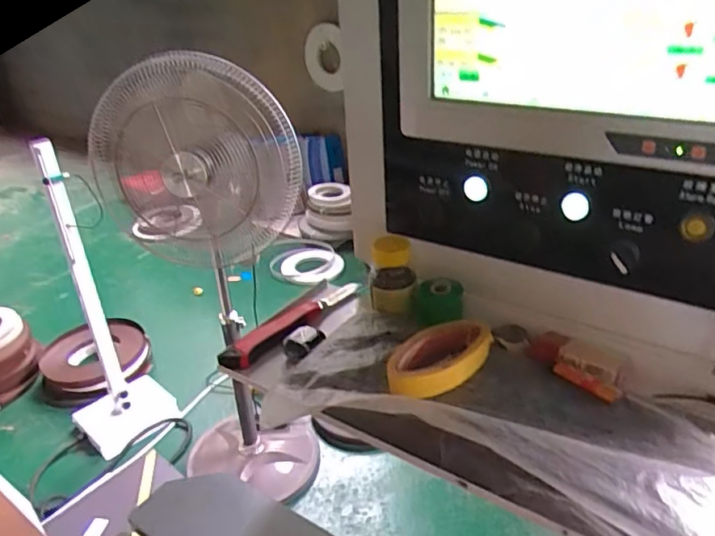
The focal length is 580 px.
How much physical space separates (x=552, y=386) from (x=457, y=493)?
1252mm

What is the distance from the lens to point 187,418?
6.693 feet

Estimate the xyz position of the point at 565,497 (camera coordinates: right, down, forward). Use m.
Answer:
(0.161, 0.178, 0.448)

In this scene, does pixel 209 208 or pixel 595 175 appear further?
pixel 209 208

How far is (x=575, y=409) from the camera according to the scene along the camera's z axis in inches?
20.56

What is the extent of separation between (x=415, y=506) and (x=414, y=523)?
0.057 metres

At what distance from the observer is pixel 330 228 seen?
2805 millimetres

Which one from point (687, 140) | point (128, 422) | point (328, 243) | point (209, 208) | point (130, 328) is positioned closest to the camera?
point (687, 140)

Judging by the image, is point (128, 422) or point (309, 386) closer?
point (309, 386)

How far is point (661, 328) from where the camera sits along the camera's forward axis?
59.4cm

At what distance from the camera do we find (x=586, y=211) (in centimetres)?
58.0

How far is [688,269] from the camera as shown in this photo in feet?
2.561

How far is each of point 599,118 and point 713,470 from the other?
31.3 centimetres

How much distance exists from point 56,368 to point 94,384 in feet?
0.648

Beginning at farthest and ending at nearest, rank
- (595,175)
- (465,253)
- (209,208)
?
(209,208) > (465,253) > (595,175)

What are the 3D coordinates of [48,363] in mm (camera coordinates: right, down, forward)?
(-1122, 348, 2105)

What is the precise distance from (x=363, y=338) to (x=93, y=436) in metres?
1.637

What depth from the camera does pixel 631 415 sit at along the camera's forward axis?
0.510 m

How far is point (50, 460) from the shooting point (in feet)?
6.099

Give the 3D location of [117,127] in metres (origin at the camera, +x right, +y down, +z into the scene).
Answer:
(-0.486, -0.286, 1.173)

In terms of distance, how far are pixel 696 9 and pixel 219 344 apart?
2.427m

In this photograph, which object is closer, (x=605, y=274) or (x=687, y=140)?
(x=687, y=140)

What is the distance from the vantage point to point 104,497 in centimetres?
161.8
